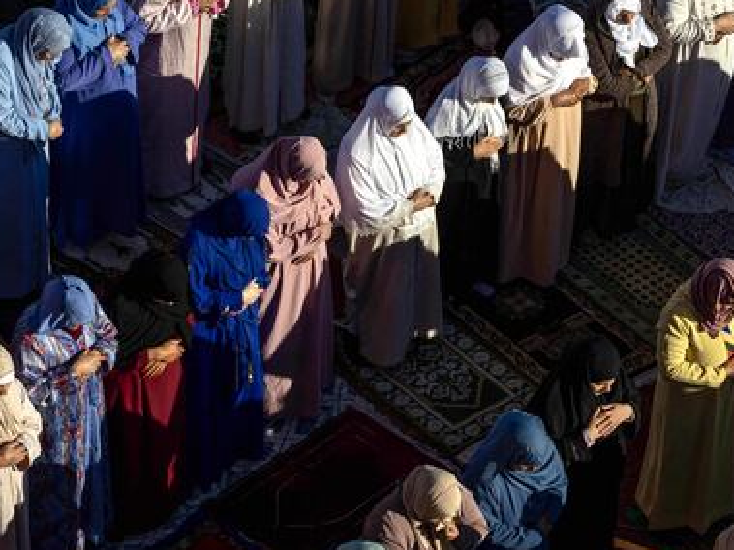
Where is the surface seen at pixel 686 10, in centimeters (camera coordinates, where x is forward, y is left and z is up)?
(1803, -171, 141)

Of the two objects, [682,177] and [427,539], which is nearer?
[427,539]

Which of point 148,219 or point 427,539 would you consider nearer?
point 427,539

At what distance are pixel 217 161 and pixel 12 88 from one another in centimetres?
210

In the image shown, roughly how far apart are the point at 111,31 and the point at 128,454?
2.48 meters

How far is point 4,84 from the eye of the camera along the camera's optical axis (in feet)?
54.9

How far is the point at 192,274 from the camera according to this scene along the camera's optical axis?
15.9 m

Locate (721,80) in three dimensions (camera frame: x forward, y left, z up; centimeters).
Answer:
(1857, -195, 107)

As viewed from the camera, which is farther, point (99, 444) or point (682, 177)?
point (682, 177)

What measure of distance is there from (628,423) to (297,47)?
3.95 meters

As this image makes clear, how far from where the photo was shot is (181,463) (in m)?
16.4

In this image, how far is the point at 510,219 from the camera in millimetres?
17722

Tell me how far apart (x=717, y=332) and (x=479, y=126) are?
73.5 inches

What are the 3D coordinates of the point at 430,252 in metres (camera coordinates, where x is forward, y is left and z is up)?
(17.18, -0.32, 0.11)

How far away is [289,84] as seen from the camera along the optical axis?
1876 cm

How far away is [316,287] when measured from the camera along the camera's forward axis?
16681mm

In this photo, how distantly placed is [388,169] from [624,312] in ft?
6.67

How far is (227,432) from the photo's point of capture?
54.2ft

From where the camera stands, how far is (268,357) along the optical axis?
16.7 metres

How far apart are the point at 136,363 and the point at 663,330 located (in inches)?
99.6

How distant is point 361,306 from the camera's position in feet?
56.6
